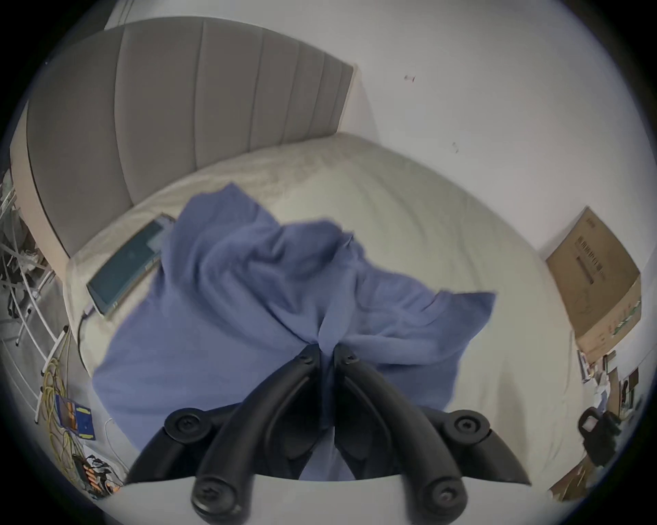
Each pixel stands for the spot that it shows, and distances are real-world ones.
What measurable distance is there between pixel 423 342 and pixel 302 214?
0.790 feet

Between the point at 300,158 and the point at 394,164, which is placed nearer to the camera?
the point at 300,158

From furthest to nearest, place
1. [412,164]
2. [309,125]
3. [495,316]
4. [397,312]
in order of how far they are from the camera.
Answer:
[412,164]
[309,125]
[495,316]
[397,312]

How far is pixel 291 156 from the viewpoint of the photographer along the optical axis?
45.8 cm

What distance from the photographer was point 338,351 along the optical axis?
0.310ft

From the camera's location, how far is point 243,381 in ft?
0.406

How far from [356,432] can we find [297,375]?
0.131ft

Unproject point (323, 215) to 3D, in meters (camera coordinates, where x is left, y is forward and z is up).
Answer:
(0.009, 0.305, 0.077)

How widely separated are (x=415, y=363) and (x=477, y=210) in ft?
2.577

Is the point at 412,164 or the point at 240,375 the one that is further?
the point at 412,164

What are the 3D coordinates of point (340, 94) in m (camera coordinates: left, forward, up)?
(-0.050, 0.637, 0.738)

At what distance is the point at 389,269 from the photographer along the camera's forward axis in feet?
0.857

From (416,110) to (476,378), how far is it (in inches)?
40.79

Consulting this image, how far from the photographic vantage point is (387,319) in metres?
0.174

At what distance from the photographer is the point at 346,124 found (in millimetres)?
859

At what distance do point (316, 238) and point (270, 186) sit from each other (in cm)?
18.3

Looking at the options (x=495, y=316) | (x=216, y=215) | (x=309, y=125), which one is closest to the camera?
(x=216, y=215)

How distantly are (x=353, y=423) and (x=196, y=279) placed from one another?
18.1 centimetres

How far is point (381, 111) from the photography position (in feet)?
2.458

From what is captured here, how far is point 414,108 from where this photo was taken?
2.214 feet

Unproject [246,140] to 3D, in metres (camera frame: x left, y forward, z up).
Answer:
(0.210, 0.406, 0.314)

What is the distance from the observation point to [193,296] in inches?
5.97

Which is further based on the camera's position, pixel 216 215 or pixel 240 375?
pixel 216 215
